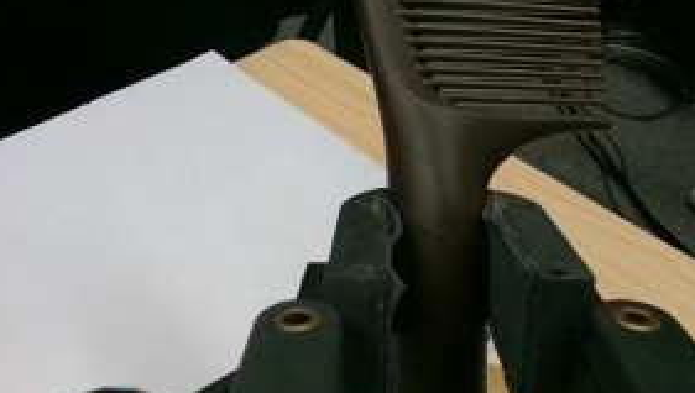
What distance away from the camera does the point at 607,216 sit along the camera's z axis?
0.368 metres

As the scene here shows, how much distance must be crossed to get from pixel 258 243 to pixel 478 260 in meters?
0.263

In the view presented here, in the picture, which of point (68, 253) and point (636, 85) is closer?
point (68, 253)

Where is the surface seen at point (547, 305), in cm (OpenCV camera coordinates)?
(2.8, 1.5, 7.2)

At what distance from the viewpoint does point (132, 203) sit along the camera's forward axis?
380 mm

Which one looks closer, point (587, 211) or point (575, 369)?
point (575, 369)

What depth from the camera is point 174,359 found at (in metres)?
0.294

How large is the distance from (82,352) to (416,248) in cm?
26.5

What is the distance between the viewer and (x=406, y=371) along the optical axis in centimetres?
9.7

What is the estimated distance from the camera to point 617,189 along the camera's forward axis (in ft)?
4.162

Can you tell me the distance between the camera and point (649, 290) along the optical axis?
324 mm

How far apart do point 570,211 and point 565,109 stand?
0.292 meters

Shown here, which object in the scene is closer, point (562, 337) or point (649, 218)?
point (562, 337)

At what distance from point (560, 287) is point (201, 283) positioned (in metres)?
0.285

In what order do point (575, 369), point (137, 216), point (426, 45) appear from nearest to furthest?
1. point (575, 369)
2. point (426, 45)
3. point (137, 216)

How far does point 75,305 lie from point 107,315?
2.2 cm

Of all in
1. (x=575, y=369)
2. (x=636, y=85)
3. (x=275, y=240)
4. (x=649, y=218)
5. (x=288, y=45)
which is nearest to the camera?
(x=575, y=369)

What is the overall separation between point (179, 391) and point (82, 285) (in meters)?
0.101

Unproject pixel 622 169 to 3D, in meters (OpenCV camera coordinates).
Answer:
(0.692, -0.069, 1.301)

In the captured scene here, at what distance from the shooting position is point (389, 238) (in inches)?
3.48

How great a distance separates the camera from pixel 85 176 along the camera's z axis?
402 millimetres

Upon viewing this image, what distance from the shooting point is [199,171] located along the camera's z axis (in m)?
0.400

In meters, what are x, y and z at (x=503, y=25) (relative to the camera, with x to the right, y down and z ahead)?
(0.033, -0.036, 0.110)
